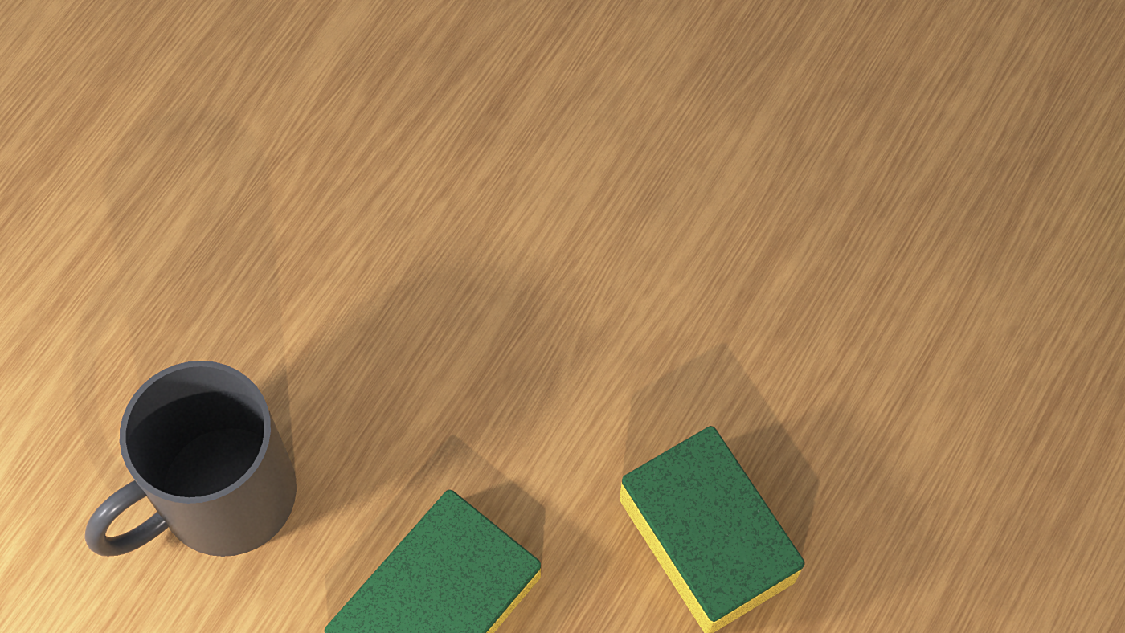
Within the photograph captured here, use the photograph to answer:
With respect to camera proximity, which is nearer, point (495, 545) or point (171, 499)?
point (171, 499)

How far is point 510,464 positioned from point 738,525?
0.130 meters

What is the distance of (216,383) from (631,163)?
27.8 centimetres

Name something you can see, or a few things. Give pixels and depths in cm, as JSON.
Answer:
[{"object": "sponge", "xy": [710, 529], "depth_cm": 90.2}]

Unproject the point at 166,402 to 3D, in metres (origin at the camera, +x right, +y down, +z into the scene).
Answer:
(-0.198, 0.043, 0.893)

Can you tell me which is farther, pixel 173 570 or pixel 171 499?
pixel 173 570

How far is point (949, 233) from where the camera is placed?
3.307ft

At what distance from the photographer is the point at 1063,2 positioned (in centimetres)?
106.7

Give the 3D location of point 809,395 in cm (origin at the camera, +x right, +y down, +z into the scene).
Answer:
(13.4, 4.3, 97.0)

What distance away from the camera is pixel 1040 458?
95.7cm

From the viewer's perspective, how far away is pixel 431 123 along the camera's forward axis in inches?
40.61

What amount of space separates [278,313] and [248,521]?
139mm

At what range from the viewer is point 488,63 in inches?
41.23

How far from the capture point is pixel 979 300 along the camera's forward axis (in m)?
0.992

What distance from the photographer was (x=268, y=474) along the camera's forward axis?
0.872 metres

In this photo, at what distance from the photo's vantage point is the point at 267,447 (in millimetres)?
855

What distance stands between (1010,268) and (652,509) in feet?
0.847
